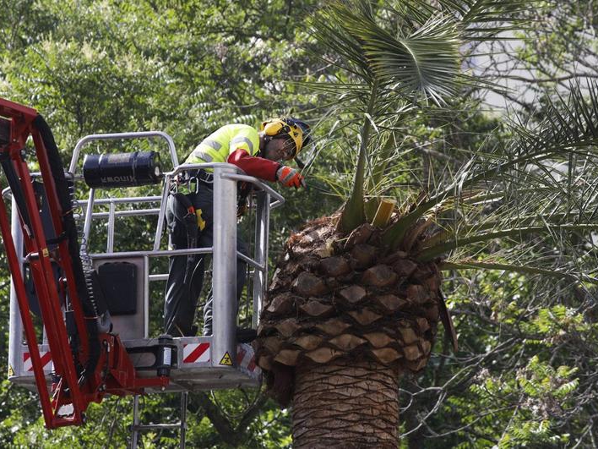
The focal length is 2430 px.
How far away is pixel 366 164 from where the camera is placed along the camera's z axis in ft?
50.8

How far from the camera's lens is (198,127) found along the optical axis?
2832 centimetres

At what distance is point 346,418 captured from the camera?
48.8ft

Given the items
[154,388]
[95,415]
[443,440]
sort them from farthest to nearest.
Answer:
1. [443,440]
2. [95,415]
3. [154,388]

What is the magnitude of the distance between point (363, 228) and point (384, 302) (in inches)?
21.8

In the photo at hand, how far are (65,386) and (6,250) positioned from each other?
0.96 m

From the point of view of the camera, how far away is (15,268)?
48.8 ft

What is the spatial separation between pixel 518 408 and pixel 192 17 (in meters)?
11.1

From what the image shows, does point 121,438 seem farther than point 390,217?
Yes

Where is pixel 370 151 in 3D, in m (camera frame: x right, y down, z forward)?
(0.47, -0.48, 16.02)

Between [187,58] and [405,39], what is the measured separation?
19.9 meters

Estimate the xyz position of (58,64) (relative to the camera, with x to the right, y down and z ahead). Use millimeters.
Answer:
(-2911, -1934, 29460)

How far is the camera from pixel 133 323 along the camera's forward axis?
16.1 m

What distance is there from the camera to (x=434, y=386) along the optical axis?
29896 mm

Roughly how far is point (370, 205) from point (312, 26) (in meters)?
1.46

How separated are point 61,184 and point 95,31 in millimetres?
20639

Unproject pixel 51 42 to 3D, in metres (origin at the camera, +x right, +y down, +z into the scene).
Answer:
(-3.04, -2.24, 29.94)

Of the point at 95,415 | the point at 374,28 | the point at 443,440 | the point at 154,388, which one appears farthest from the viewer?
the point at 443,440

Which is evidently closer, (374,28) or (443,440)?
(374,28)

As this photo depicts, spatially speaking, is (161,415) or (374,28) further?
(161,415)

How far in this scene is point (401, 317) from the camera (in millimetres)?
15127

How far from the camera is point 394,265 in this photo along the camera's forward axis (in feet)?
50.0

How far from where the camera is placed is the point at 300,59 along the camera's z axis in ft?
107
